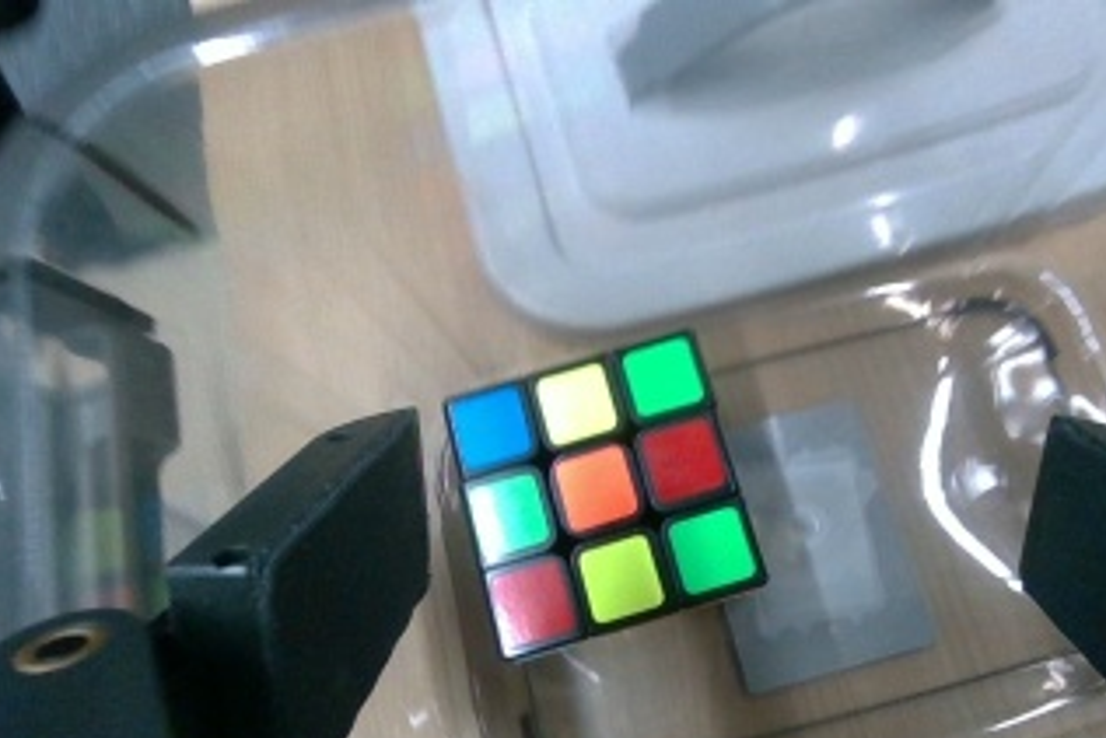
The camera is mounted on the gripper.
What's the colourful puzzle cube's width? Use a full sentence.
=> The width of the colourful puzzle cube is 5.3 cm.
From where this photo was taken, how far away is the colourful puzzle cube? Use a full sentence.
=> Along the camera's viewing axis, the colourful puzzle cube is 15.3 cm out.
